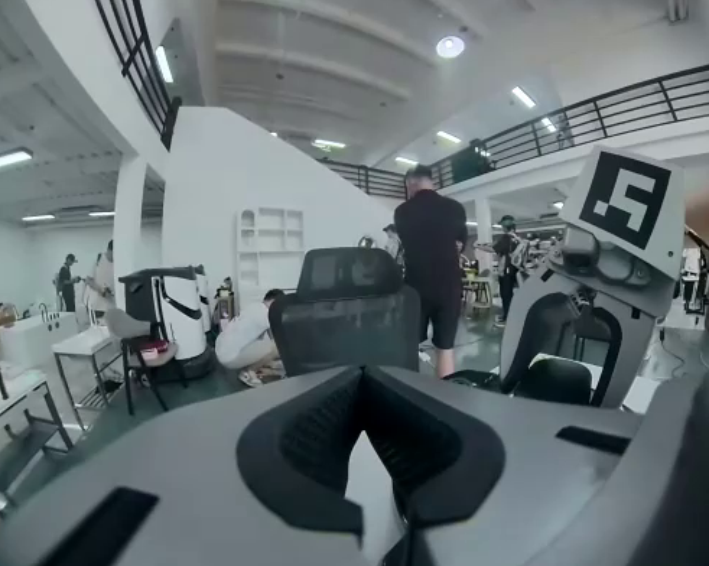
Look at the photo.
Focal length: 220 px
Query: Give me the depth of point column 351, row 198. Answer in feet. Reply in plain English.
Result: I'd say 13.7 ft.
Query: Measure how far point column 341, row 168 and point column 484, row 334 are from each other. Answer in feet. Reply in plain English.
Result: Roughly 19.0 ft.
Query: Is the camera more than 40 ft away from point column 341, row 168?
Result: no
